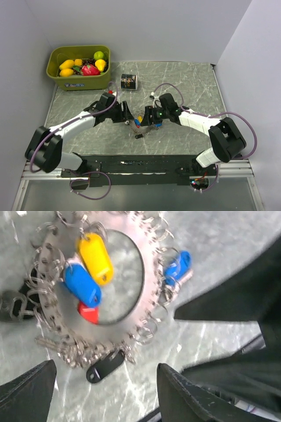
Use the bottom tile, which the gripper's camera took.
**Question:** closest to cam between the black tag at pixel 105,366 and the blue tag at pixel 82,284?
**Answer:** The blue tag sits closer.

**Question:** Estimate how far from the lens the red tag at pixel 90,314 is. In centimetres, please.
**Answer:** Depth: 23.7 centimetres.

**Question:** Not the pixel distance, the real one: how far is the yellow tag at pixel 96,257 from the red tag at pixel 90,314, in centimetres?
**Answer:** About 5.1 centimetres.

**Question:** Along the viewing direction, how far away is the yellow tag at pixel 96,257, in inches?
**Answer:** I'd say 8.5 inches.

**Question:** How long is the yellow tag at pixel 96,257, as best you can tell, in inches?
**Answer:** Approximately 1.9 inches.

